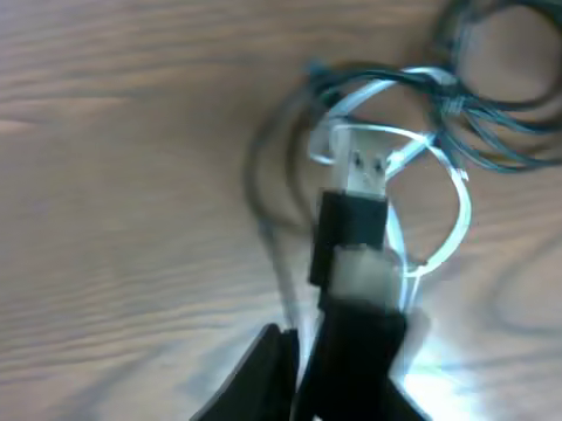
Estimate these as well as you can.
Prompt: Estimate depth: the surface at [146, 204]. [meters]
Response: 0.284 m

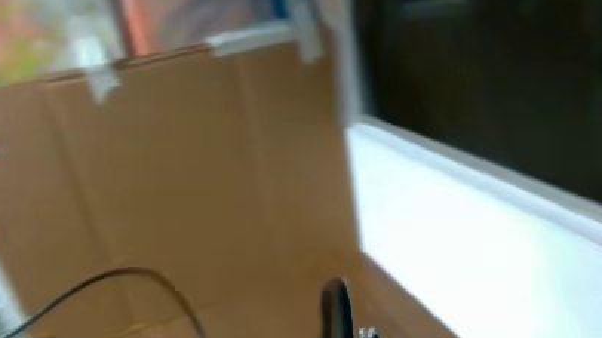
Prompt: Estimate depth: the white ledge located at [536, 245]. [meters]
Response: 0.665 m

